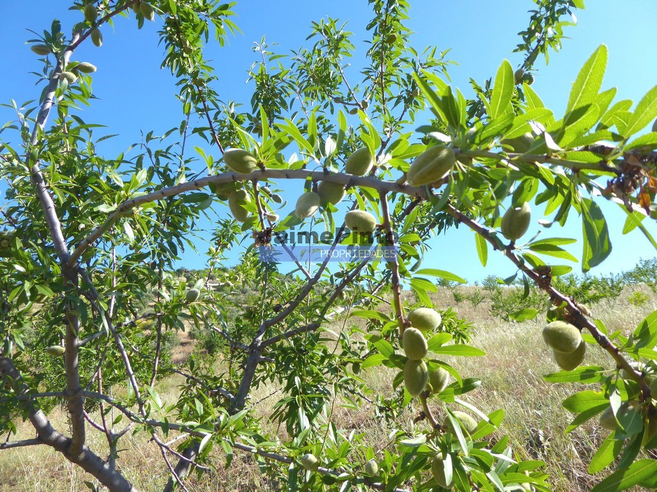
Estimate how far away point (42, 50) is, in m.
0.940
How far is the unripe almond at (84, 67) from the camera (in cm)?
95.0
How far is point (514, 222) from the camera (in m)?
0.471
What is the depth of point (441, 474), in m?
0.523
